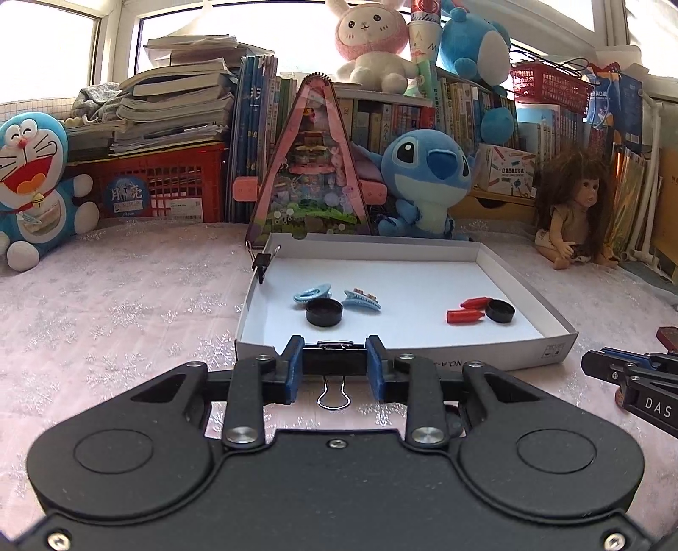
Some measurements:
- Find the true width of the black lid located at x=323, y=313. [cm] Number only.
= 3.3
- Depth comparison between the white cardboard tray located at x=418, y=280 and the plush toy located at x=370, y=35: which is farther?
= plush toy
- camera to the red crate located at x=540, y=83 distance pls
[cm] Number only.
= 51.3
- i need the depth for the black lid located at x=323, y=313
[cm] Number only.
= 28.1
